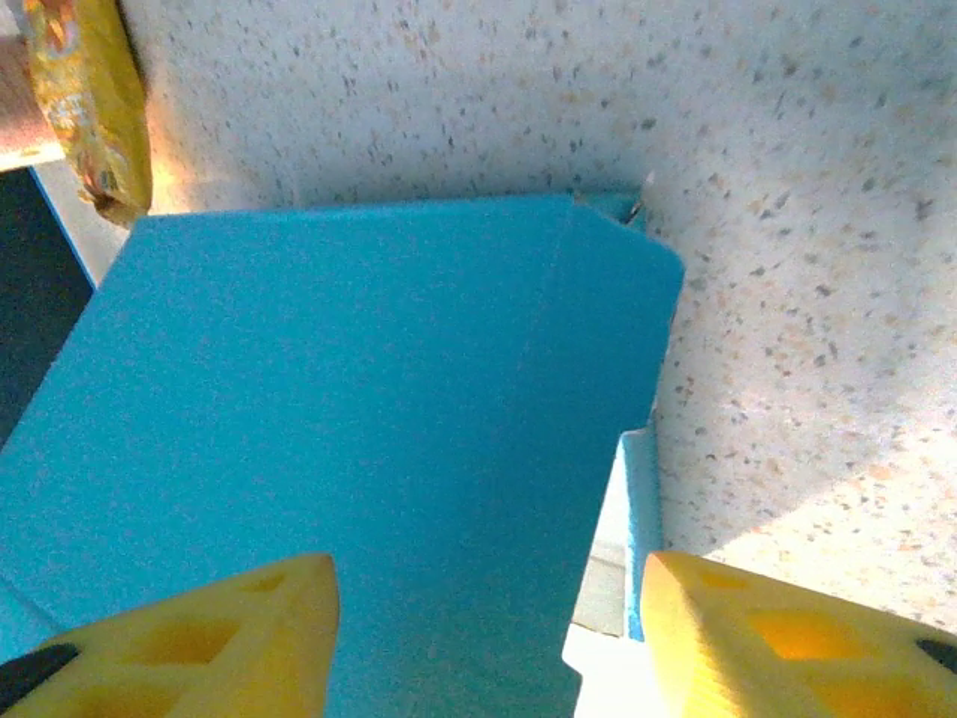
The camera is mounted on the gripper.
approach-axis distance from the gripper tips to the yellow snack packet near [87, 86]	0.254 m
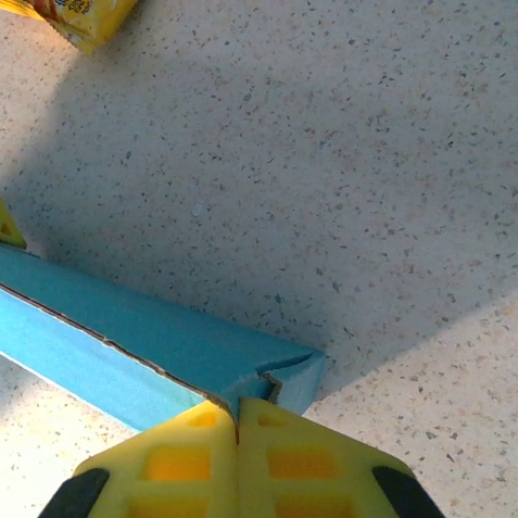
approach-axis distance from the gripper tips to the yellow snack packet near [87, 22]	0.227 m
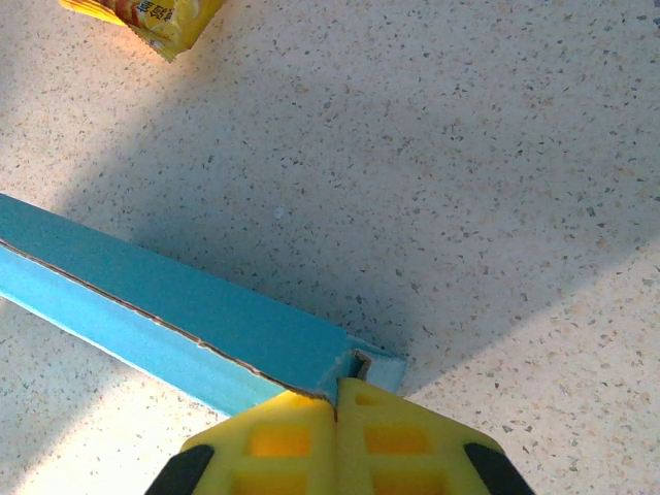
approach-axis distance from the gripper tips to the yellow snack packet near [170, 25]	0.216 m
